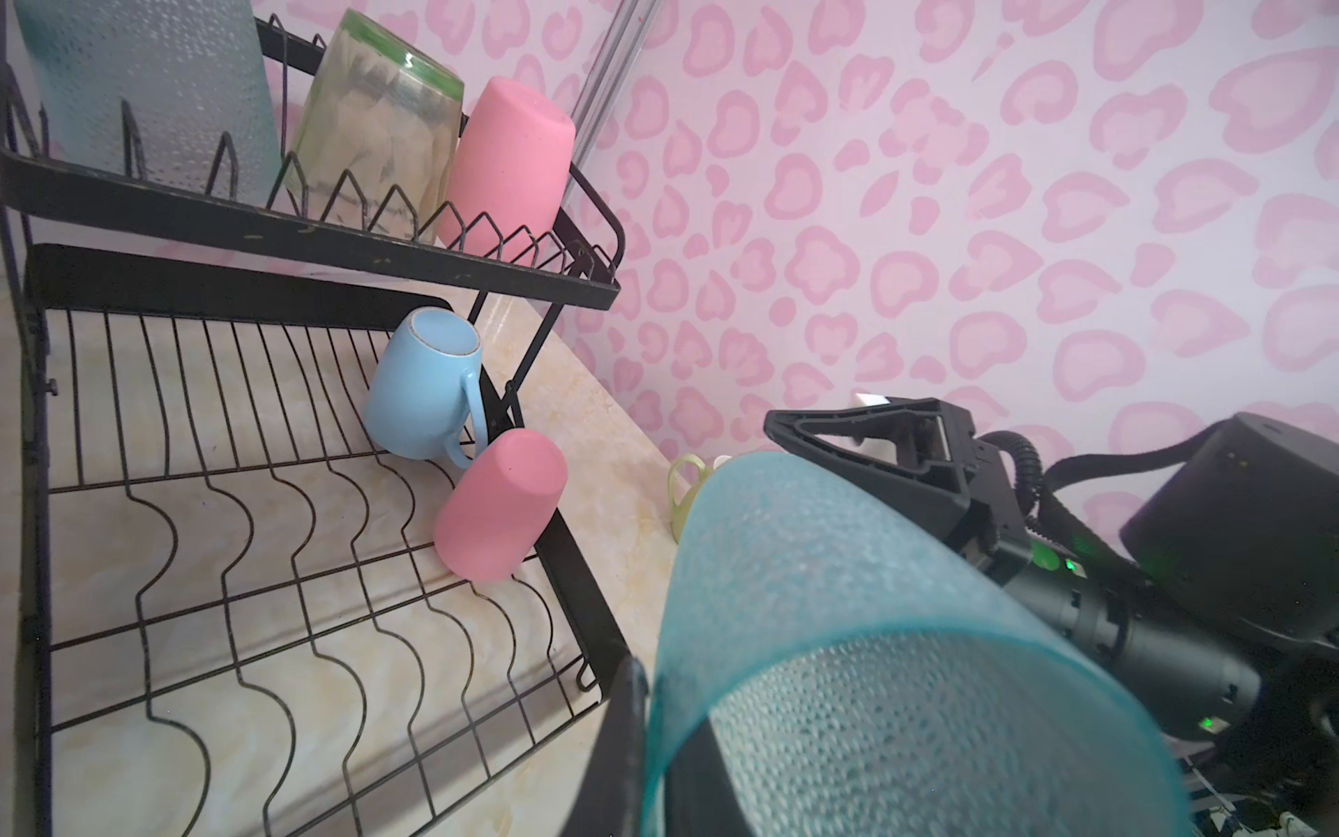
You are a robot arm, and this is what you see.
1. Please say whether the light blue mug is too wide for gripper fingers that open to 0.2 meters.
Nope.
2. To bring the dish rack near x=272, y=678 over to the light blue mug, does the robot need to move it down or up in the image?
Up.
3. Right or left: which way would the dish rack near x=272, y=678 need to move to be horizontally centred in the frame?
Right.
